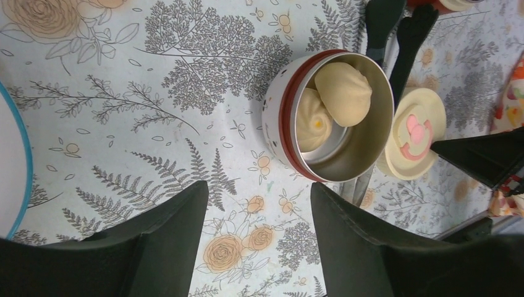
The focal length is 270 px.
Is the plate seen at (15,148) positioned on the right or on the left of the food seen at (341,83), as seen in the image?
left

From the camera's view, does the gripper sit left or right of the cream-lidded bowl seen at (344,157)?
left

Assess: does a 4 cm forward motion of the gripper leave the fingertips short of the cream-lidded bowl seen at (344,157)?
yes

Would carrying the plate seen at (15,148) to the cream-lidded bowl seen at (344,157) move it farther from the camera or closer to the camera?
farther

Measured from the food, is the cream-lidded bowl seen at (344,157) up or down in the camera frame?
down

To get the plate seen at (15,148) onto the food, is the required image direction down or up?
up

